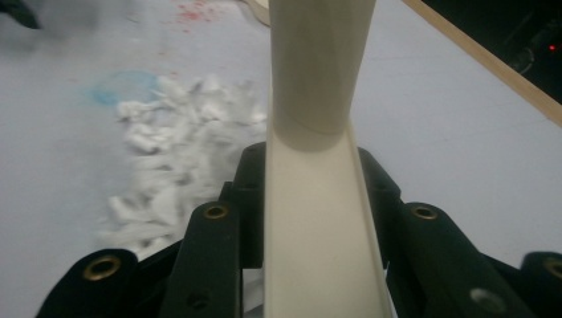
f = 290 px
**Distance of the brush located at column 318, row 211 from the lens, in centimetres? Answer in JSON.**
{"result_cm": 7.7}

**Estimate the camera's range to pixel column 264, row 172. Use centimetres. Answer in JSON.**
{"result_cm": 8.9}

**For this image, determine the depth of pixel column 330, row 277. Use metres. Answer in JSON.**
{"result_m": 0.066}

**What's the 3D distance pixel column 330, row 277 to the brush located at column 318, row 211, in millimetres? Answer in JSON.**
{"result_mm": 18}

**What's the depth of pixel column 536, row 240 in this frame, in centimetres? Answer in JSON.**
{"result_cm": 19.4}

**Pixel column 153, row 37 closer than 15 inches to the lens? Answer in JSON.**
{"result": true}

